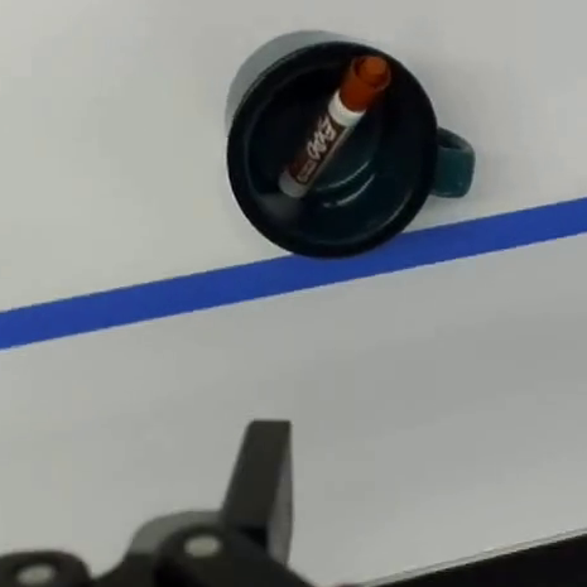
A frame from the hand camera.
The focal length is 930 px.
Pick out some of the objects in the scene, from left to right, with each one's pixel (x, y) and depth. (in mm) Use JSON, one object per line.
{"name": "orange dry-erase marker", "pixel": [367, 77], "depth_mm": 414}
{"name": "dark green mug", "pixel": [399, 157], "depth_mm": 466}

